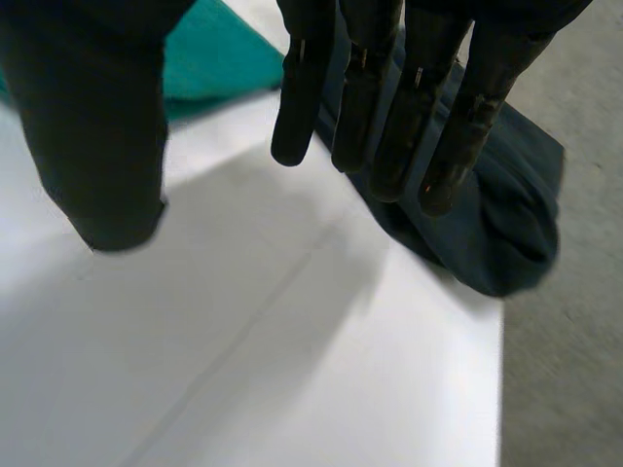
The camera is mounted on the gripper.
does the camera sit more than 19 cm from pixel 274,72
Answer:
Yes
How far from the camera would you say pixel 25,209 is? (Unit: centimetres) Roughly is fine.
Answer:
12 cm.
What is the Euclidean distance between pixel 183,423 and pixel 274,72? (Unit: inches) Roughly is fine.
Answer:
~9 in
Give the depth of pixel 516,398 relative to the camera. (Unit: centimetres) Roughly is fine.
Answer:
About 80 cm from the camera.
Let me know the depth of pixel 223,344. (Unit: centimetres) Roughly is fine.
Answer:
Roughly 13 cm.
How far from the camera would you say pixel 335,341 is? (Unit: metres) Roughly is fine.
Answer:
I'd estimate 0.16 m.
